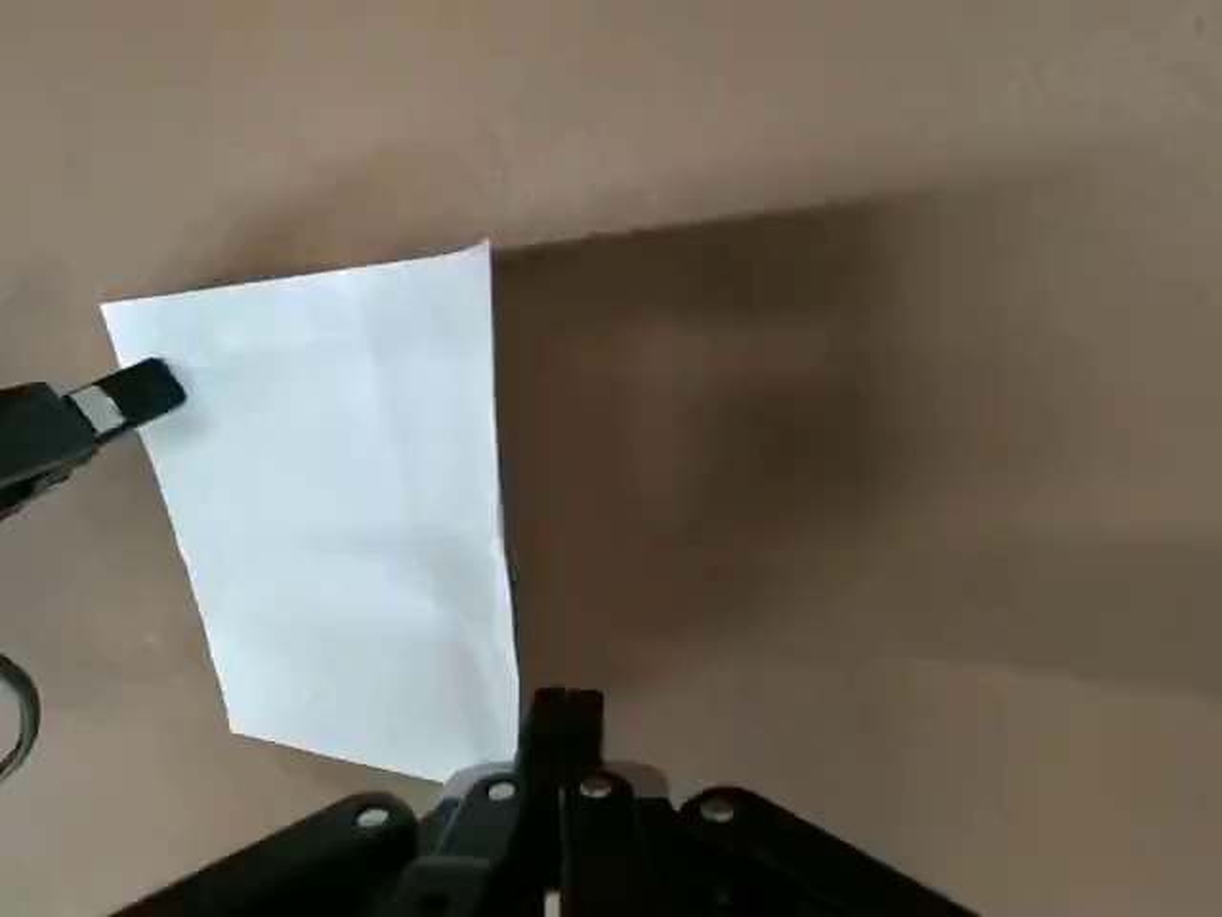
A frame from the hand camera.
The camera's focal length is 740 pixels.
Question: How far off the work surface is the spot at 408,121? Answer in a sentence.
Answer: Its height is 0 millimetres.

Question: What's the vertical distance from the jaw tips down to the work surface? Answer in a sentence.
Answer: I'd estimate 70 millimetres.

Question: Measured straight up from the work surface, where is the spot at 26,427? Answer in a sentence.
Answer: It's 64 millimetres up.

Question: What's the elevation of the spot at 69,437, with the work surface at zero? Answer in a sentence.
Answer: Its height is 53 millimetres.

